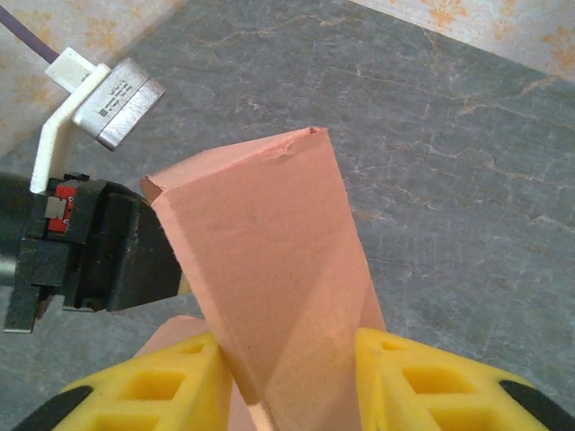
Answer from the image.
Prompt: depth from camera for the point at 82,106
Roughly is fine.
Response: 160mm.

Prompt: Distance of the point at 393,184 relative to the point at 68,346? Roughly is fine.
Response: 386mm.

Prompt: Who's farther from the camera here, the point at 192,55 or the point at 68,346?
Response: The point at 192,55.

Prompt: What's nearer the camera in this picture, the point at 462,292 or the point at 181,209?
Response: The point at 181,209.

